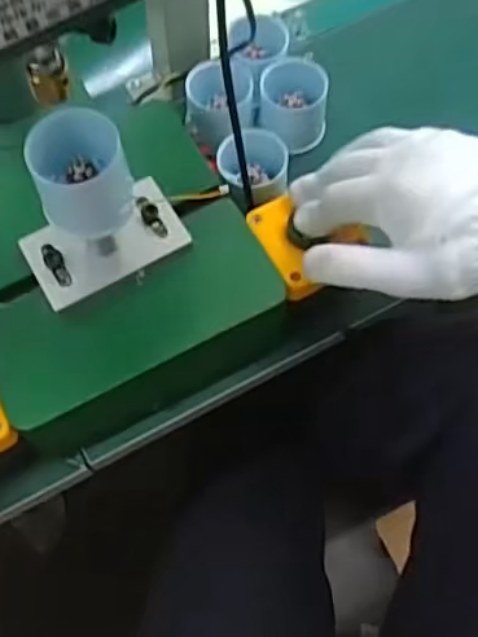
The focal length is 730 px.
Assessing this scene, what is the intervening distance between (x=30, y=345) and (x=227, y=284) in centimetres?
13.3

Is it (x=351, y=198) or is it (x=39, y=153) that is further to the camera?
(x=351, y=198)

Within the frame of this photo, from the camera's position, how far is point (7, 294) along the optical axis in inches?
19.10

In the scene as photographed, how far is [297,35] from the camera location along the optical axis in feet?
2.166

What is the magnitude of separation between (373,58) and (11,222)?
359 mm

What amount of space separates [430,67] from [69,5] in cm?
53.0

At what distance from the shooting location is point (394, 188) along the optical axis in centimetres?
42.0

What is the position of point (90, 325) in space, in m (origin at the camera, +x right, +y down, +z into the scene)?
(-0.097, 0.005, 0.472)

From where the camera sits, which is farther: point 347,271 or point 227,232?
point 227,232

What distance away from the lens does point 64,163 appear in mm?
405

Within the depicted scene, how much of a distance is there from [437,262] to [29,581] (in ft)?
3.148

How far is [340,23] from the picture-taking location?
25.76 inches

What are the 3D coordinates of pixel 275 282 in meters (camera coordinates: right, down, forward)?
(0.023, -0.023, 0.478)

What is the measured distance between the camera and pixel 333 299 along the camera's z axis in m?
0.600

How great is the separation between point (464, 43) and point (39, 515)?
2.988 ft

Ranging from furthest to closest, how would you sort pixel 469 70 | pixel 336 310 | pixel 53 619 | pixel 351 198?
pixel 53 619
pixel 469 70
pixel 336 310
pixel 351 198

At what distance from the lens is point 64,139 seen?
40.3cm

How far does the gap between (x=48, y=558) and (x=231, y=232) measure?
0.855 metres

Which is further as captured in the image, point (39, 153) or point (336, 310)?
point (336, 310)

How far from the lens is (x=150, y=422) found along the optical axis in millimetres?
514

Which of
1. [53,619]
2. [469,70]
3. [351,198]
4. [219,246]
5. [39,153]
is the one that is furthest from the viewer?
[53,619]

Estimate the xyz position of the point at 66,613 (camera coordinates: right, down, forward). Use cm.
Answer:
(-27.5, 47.0, 115.4)

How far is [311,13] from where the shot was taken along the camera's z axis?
66.9cm
